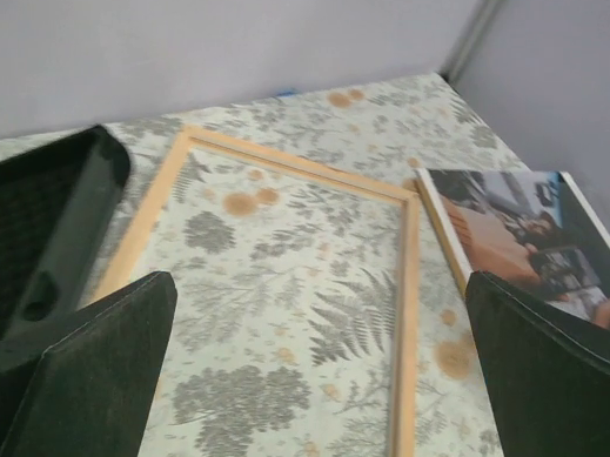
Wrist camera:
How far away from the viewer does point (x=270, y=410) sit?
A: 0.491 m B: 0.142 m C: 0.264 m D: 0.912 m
A
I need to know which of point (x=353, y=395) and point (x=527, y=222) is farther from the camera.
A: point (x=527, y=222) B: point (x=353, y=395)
A
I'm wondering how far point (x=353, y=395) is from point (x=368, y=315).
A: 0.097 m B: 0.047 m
A
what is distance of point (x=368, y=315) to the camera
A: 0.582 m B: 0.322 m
A
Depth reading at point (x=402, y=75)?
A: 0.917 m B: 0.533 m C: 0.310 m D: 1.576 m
A
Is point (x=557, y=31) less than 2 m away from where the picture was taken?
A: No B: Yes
B
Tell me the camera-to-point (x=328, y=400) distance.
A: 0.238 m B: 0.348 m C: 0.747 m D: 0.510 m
D
